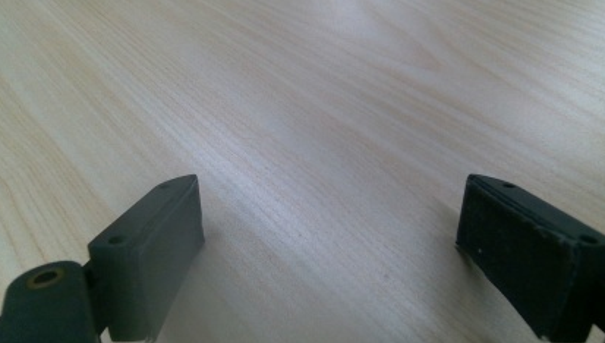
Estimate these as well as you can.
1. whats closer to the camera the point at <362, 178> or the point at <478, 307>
The point at <478, 307> is the nearer one.
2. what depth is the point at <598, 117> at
Somewhere near 12.2 centimeters.
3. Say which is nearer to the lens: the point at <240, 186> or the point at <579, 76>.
That would be the point at <240, 186>.
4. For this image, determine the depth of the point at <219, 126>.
Roughly 12.2 centimeters from the viewpoint.
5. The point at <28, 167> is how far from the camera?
About 11.4 centimeters.
